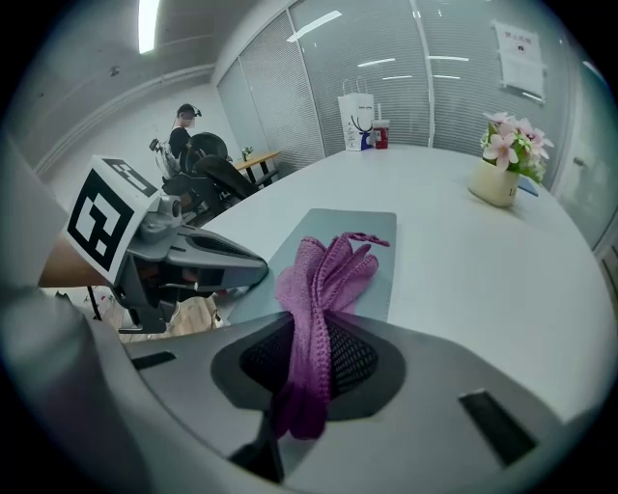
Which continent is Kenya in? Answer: Kenya is in Africa.
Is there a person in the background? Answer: Yes, on the left.
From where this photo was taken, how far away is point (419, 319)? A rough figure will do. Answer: 10 cm
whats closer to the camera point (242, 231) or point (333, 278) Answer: point (333, 278)
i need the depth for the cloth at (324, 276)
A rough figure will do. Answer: 10 cm
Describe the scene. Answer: A gripper holds a purple knitted item over a gray mat on a large white table. A pot of pink flowers and a white paper bag stand farther back, near a glass partition with blinds. Another gripper with a black-and-white marker is on the left, and a person is in the background.
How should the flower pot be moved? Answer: Grip the pot, not the petals.
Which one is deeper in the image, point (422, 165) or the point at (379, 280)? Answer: point (422, 165)
